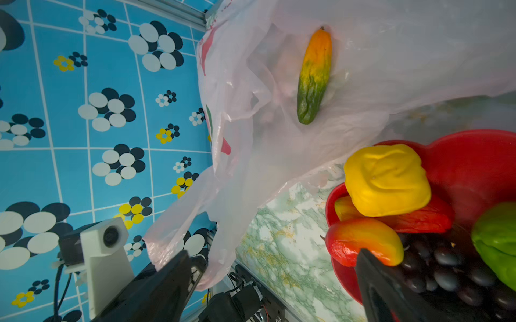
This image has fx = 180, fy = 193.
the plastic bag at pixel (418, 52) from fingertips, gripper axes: right 17.7 cm; up 9.7 cm; forward 18.4 cm
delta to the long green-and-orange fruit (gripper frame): right 6.5 cm; up 6.9 cm; forward 22.3 cm
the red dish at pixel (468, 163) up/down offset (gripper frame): up 0.4 cm
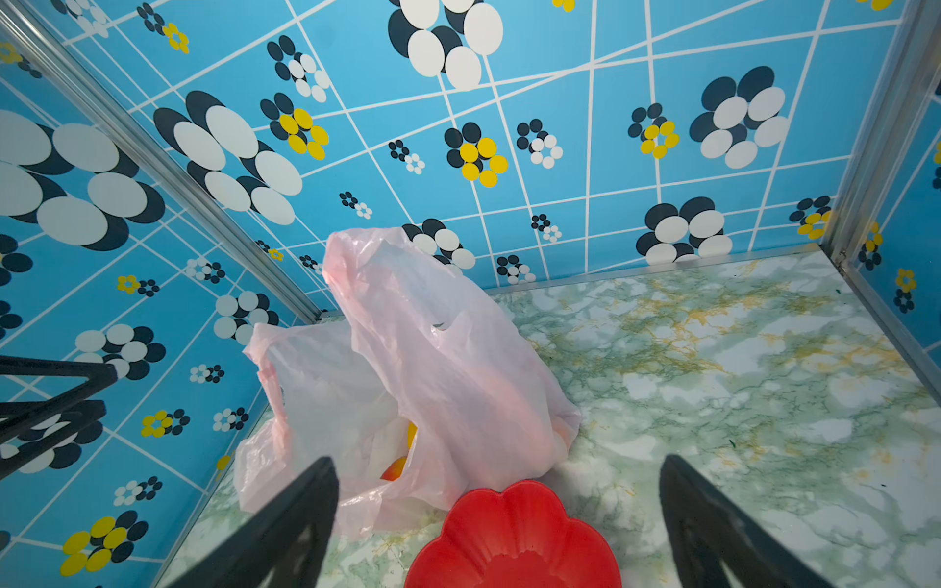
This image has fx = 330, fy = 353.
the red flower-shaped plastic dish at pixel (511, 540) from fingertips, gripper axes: right 2.6 cm; down 36.3 cm; forward 17.6 cm
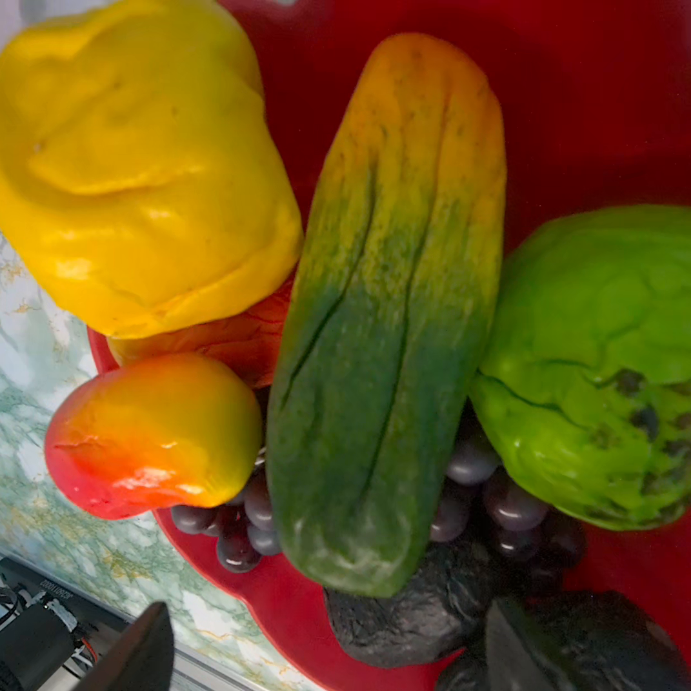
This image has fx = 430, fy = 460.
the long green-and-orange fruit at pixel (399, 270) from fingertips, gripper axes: right 1.6 cm; up 6.6 cm; forward 2.8 cm
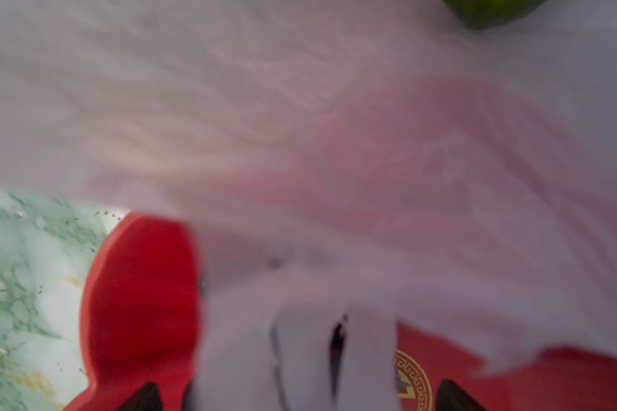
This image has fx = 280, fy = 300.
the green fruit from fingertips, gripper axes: right 6.8 cm; up 11.1 cm; forward 6.2 cm
